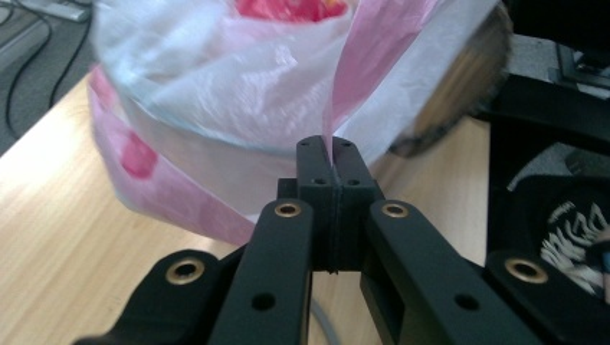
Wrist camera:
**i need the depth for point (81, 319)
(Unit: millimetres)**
It's about 304 mm away.

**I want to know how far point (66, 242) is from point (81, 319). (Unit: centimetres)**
Roughly 8.9 cm.

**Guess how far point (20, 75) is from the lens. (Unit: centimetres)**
Somewhere near 134.0 cm.

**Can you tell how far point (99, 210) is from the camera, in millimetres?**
Point (99, 210) sits about 363 mm away.

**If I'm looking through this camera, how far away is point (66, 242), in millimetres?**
It's about 343 mm away.

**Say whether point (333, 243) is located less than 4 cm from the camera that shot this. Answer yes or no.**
No

